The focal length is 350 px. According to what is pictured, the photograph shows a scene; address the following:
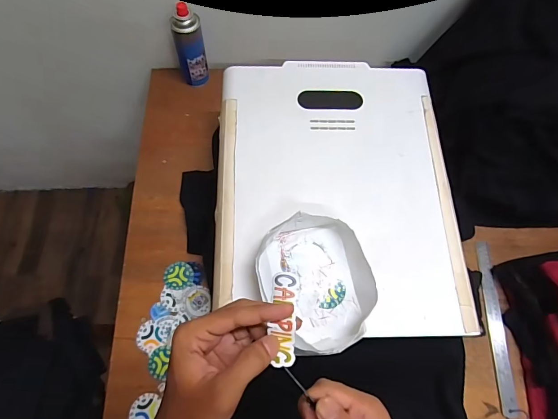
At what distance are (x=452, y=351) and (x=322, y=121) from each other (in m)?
0.466

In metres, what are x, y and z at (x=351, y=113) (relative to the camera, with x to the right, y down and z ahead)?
(0.136, -0.179, 0.665)

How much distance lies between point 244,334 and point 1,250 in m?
1.688

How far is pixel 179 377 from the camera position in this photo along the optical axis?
274 millimetres

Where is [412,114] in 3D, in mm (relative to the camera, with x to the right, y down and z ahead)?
(250, -178, 664)

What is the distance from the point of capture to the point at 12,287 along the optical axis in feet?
4.746

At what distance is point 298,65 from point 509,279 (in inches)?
23.61

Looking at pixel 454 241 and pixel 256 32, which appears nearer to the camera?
pixel 454 241

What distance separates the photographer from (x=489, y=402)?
0.652 m

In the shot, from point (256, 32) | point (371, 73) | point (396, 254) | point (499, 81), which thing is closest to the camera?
point (396, 254)

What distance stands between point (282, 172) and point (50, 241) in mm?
1381

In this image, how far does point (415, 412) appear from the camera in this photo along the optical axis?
62.9cm

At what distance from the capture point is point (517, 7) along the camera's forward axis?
605mm

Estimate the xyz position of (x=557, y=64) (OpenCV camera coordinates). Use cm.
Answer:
(42.8, -22.3, 54.9)

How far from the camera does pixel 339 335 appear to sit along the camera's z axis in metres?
0.516

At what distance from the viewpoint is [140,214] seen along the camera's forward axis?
738 mm

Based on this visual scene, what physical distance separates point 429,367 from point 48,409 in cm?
77.4

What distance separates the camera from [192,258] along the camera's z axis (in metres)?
0.722

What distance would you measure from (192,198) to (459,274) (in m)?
0.526

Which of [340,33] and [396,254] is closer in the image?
[396,254]

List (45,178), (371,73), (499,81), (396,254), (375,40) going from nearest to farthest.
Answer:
(396,254), (499,81), (371,73), (375,40), (45,178)

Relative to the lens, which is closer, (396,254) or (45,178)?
(396,254)

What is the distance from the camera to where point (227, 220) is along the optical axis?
0.579m
